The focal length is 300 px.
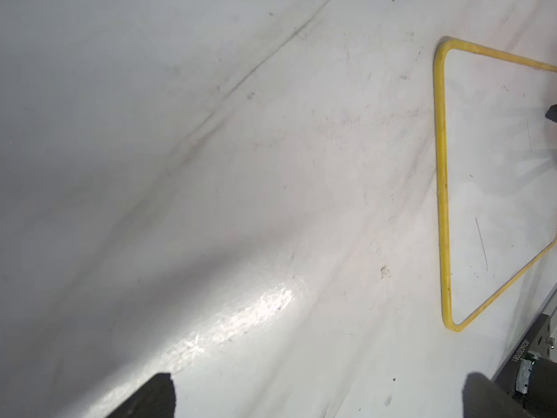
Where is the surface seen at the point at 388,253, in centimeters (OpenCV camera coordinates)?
(7.0, 2.6, 18.1)

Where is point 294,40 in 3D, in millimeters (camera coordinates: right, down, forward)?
(8, -69, 136)

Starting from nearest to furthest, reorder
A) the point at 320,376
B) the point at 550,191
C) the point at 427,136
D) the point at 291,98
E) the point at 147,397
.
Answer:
1. the point at 147,397
2. the point at 291,98
3. the point at 320,376
4. the point at 427,136
5. the point at 550,191

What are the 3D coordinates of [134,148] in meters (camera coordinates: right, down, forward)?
(-0.046, -0.018, 0.108)

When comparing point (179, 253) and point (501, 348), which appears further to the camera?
point (501, 348)

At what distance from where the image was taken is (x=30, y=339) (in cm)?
9.8

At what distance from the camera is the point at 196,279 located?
121 mm

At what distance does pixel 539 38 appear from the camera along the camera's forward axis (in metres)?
0.301

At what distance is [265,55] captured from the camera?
0.130 metres

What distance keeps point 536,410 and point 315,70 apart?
396 millimetres

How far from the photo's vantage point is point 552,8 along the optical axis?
1.043 ft

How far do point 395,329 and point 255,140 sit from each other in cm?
14.6

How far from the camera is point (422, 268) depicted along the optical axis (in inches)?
7.97

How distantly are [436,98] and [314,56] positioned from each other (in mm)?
108

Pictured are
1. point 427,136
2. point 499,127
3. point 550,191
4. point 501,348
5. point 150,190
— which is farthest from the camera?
point 550,191

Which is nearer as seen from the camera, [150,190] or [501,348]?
[150,190]

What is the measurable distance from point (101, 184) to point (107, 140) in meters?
0.013

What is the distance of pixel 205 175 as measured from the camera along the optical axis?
0.396ft

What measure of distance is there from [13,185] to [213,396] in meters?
0.096

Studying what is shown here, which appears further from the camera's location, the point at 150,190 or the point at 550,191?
the point at 550,191

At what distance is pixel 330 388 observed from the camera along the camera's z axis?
16.3 cm

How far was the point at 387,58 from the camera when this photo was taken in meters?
0.169
